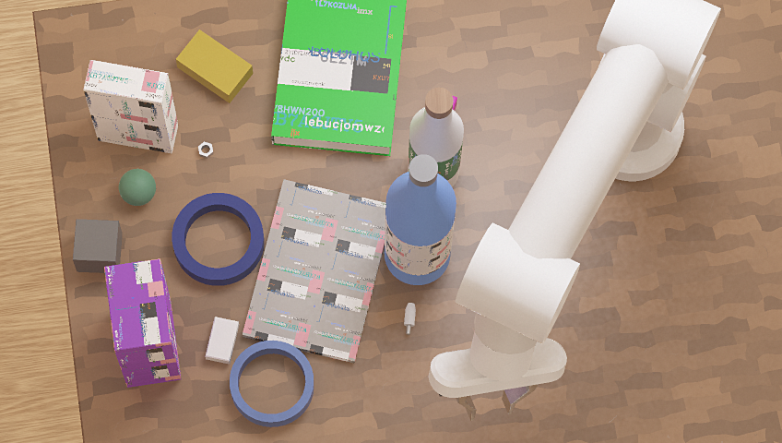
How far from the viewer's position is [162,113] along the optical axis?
2856mm

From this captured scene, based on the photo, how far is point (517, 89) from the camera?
3012 mm

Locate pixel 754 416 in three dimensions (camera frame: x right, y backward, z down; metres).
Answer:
(0.410, -2.896, 0.220)

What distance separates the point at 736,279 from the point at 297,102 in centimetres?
54.4

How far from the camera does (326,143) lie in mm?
2971

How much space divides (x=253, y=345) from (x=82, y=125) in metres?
0.34

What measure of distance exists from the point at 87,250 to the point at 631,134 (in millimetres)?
659

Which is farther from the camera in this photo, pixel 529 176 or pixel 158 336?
pixel 529 176

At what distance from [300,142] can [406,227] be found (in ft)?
0.89

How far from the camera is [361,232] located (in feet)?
9.66

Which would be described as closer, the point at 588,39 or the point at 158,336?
the point at 158,336

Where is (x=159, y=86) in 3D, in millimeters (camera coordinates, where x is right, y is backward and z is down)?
(-254, -2828, -149)

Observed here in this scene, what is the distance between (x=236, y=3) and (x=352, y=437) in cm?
54.3

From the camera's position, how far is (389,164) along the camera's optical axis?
2.98m

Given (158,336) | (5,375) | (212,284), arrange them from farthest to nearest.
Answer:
(5,375) → (212,284) → (158,336)

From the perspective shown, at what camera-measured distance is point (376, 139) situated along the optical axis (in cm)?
295.8

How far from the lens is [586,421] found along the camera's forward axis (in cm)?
289.2

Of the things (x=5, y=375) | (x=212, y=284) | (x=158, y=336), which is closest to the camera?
(x=158, y=336)

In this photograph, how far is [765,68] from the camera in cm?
302.4

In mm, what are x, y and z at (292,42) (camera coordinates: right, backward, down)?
(-114, -2993, -208)

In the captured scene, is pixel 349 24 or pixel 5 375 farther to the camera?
pixel 5 375

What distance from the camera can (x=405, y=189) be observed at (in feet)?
8.95

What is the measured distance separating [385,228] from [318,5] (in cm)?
32.3
